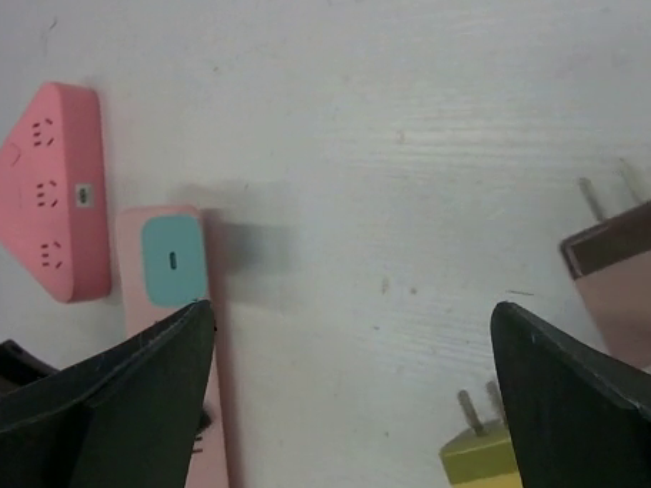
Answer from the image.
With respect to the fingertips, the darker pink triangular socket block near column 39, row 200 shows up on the left side of the frame.
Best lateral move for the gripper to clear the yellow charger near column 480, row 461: left.
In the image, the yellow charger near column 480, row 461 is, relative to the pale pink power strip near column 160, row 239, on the right.
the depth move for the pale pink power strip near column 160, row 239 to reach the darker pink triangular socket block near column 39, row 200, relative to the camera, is farther
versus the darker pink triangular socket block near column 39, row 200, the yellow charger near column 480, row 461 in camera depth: closer
